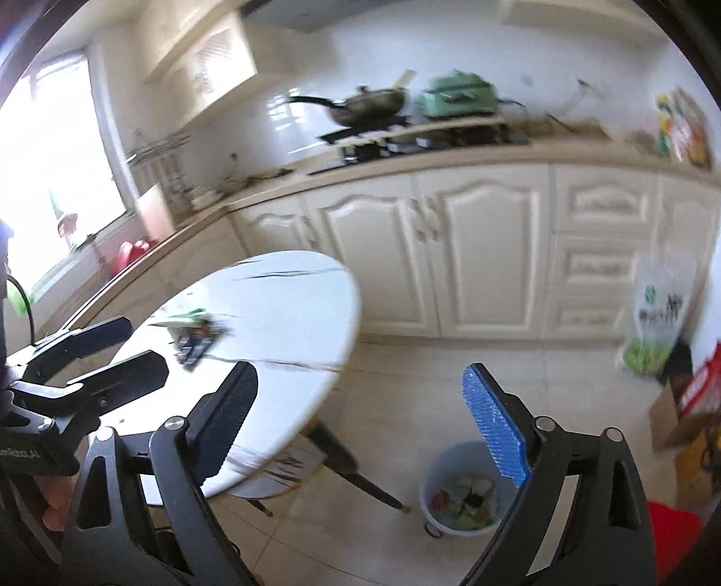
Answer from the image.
Operator: Point <447, 282> is further than point <530, 462> by how much?
Robot: 78.6 cm
Operator: How far is the pale blue trash bin @ <464, 493> from where the picture was taken?
Robot: 55.4 cm
Operator: Estimate the distance between the camera and point <139, 409>.
Robot: 26.1 cm
Operator: I wonder if point <155, 296> is further away from the camera than point <455, 93>.
Robot: yes
